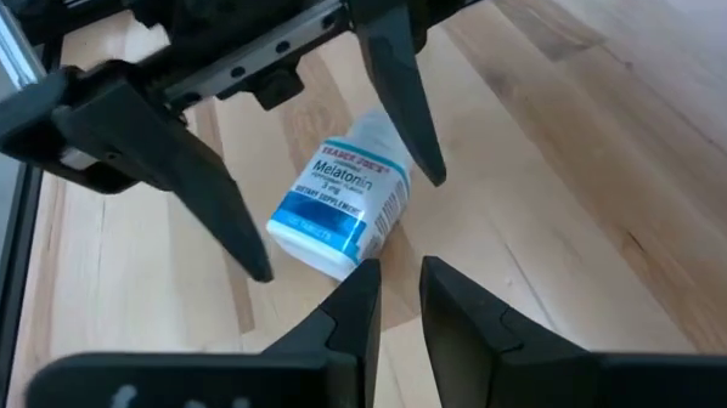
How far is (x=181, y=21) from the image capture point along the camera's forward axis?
0.453 feet

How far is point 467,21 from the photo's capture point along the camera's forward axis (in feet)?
0.952

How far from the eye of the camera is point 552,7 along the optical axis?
0.278 metres

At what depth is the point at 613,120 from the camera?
220 mm

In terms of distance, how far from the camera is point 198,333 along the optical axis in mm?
208

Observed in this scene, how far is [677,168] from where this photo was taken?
198 mm

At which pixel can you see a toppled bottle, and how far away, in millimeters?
[339,211], 177 millimeters

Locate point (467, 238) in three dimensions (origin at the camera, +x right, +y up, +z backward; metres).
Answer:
(0.054, -0.018, -0.203)

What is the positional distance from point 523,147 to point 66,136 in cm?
21.2

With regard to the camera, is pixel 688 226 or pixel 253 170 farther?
pixel 253 170

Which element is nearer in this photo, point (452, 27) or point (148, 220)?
point (148, 220)

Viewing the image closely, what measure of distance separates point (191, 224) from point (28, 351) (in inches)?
4.47

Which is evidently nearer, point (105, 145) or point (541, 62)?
point (105, 145)

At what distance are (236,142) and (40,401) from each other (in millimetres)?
257

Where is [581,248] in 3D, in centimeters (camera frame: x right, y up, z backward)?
(10.6, -2.2, -18.8)

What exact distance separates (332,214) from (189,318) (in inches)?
4.21

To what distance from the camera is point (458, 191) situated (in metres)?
0.219

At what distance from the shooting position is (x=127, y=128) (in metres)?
0.130
